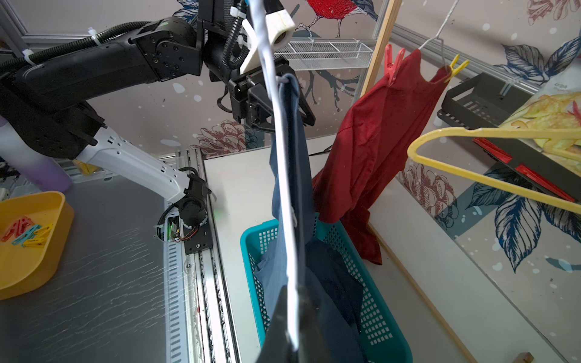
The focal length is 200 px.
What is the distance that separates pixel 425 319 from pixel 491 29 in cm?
71.1

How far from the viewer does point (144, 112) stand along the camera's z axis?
66.4 cm

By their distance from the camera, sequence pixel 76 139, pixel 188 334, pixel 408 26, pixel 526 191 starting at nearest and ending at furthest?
pixel 526 191, pixel 76 139, pixel 188 334, pixel 408 26

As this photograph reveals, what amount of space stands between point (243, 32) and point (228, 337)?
54.5cm

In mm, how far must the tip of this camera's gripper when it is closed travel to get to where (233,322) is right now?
484

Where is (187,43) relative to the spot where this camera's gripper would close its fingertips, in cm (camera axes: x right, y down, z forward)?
(-15.0, -23.2, 19.7)

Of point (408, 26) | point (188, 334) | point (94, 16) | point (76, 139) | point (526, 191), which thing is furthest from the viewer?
point (408, 26)

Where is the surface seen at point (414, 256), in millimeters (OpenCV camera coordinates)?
(377, 221, 622)

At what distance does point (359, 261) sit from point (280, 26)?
1.516 ft

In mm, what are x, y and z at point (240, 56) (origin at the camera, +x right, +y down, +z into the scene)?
(-69, -156, 277)

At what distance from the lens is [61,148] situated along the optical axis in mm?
341

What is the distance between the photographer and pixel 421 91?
42.1 cm

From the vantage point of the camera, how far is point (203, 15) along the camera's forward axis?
28.1cm

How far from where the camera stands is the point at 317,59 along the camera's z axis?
0.701 metres

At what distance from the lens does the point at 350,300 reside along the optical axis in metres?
0.468

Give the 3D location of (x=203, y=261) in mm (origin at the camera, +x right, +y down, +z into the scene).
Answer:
(-239, 207, 551)

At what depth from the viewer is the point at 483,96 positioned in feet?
1.710

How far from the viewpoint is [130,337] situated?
43.4 cm

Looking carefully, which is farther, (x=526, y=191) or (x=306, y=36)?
(x=306, y=36)

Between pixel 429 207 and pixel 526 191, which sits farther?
pixel 429 207

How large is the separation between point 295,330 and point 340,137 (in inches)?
11.90

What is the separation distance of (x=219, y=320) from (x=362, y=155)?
1.539 ft

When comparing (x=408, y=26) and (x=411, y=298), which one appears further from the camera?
(x=408, y=26)

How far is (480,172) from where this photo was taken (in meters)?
0.617

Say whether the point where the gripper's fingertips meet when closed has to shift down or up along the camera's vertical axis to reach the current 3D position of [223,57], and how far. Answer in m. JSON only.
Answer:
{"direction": "up", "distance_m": 0.210}

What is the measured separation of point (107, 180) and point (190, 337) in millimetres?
562

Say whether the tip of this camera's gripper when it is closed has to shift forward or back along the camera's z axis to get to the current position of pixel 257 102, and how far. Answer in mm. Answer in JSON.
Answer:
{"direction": "forward", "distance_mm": 182}
